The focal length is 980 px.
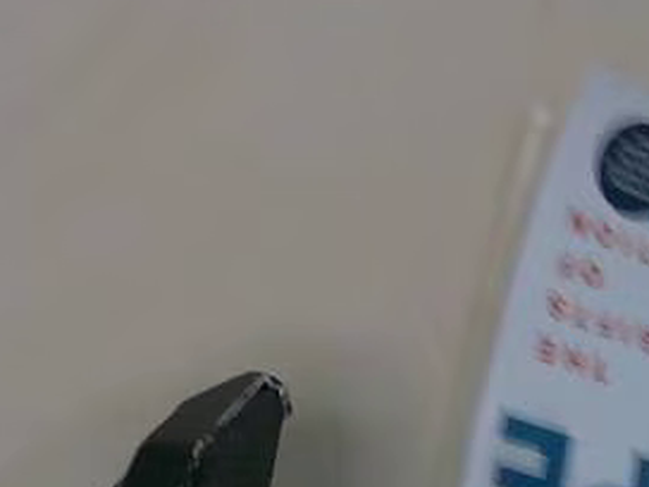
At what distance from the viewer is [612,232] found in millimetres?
341

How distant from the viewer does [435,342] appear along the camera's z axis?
32.6 cm

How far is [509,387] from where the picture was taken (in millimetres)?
317

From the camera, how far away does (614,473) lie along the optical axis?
30.2cm

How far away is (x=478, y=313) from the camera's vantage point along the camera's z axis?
331 mm

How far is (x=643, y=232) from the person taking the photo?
1.115 feet

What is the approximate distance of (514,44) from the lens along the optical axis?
382mm

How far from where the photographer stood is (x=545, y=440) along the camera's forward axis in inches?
12.15
